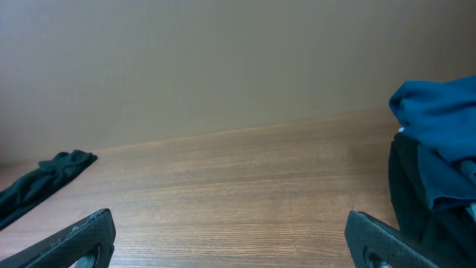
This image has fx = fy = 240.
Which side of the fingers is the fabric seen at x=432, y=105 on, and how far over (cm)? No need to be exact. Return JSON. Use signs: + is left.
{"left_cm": -23}
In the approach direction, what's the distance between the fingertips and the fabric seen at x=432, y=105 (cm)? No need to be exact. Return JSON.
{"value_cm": 20}
